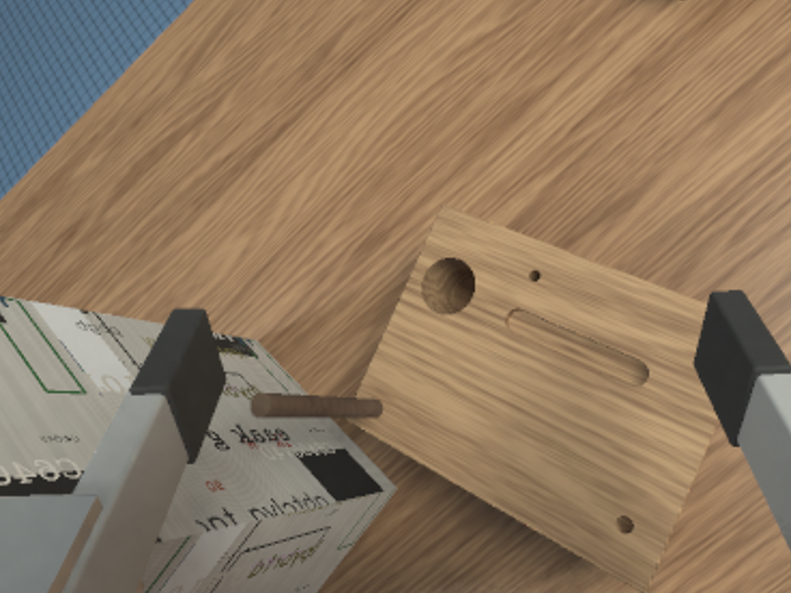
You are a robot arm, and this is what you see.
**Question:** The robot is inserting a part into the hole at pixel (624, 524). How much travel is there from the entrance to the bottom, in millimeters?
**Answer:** ~5 mm

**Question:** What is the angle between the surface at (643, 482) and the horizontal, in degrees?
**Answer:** ~0°

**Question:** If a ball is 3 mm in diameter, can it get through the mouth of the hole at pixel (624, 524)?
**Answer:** yes

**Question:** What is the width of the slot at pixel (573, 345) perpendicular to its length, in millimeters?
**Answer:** ~9 mm

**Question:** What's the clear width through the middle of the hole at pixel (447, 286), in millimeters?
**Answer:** ~21 mm

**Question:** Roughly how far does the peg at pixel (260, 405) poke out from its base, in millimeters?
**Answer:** ~68 mm

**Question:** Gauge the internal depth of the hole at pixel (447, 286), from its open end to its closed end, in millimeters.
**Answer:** ~34 mm

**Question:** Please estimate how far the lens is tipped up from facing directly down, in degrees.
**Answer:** ~28°

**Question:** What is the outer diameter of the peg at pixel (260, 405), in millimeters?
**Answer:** ~7 mm

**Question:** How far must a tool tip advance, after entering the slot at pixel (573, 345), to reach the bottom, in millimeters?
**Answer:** ~5 mm

